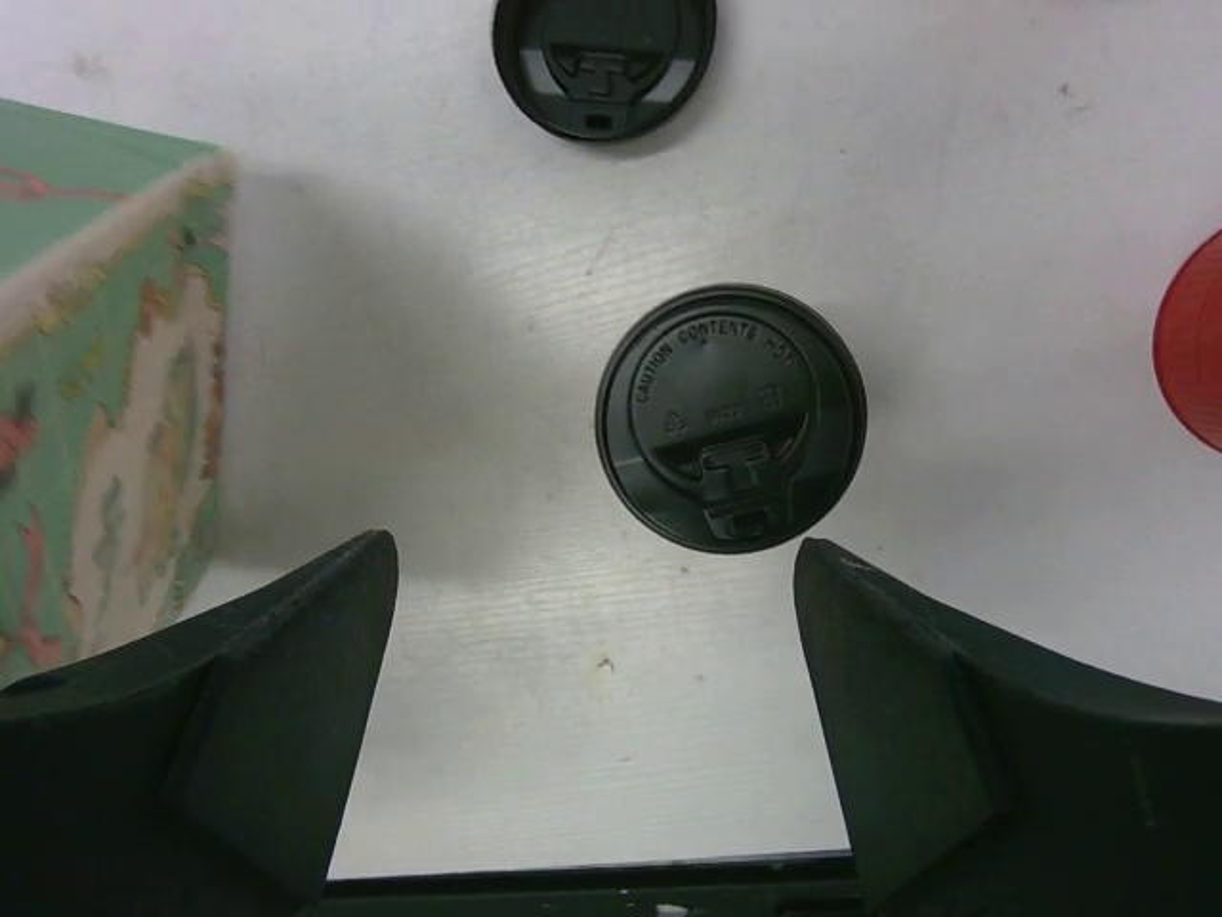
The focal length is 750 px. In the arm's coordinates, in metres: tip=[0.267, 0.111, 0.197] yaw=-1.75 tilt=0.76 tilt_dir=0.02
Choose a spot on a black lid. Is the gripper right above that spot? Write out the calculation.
Black lid: pixel (732, 396)
Where the gripper would land: (651, 476)
Gap right in the picture: about 0.025 m
Gap up in the picture: about 0.026 m
Picture right, in the arm's axes = (cos(yaw), sin(yaw)) = (cos(-1.75), sin(-1.75)) = (-0.178, -0.984)
Picture up, in the arm's axes = (-sin(yaw), cos(yaw)) = (0.984, -0.178)
Move = gap right * picture right + gap up * picture up = 0.025 * (-0.178, -0.984) + 0.026 * (0.984, -0.178) = (0.021, -0.029) m
Target = tip + move = (0.267, 0.111) + (0.021, -0.029) = (0.288, 0.082) m
Length of the move = sqrt(0.021^2 + (-0.029)^2) = 0.036 m
Lined up (within 0.02 m)? 0.036 >= 0.02, so no
